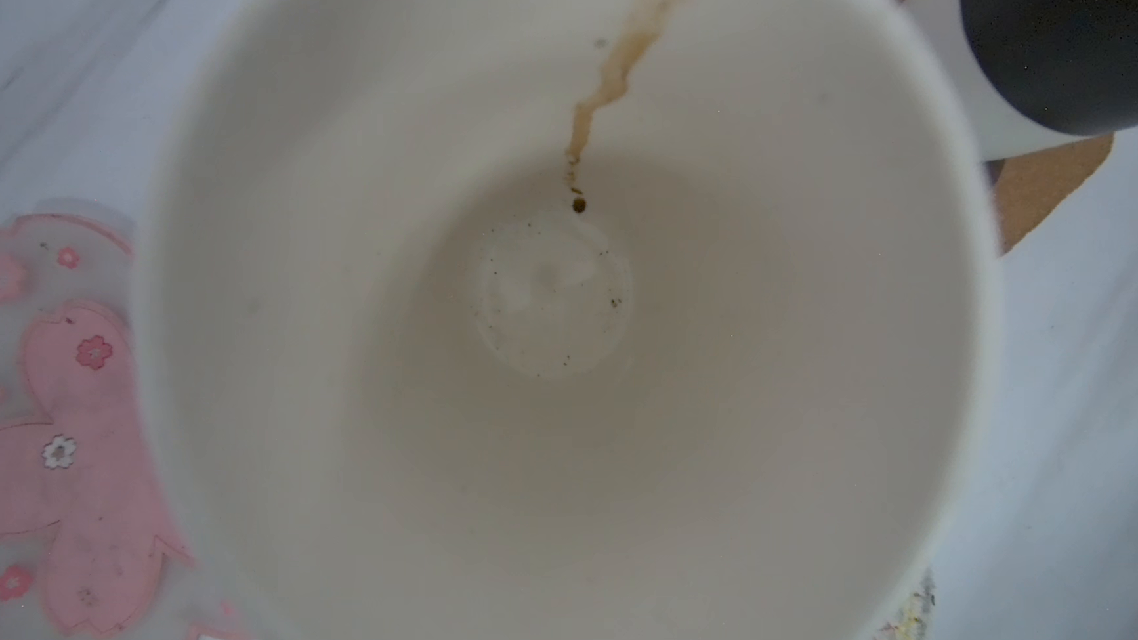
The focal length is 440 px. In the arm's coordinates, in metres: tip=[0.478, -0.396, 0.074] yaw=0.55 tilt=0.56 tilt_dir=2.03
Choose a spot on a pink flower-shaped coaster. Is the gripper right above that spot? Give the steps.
Pink flower-shaped coaster: at (50, 536)
Spot straight below the gripper: (541, 564)
Offset right in the picture ~ -0.154 m
Offset up in the picture ~ -0.012 m, ignoring height (the point only appears above the landing spot because of the viewpoint)
Picture right, in the arm's axes = (cos(yaw), sin(yaw)) = (cos(0.55), sin(0.55)) = (0.853, 0.523)
Picture up, in the arm's axes = (-sin(yaw), cos(yaw)) = (-0.523, 0.853)
Move = offset right * picture right + offset up * picture up = -0.154 * (0.853, 0.523) + (-0.012) * (-0.523, 0.853) = (-0.125, -0.091) m
New position = tip + move = (0.478, -0.396) + (-0.125, -0.091) = (0.353, -0.487) m
Distance to move = sqrt((-0.125)**2 + (-0.091)**2) = 0.155 m
Lined up (within 0.02 m)? 0.155 >= 0.02, so no
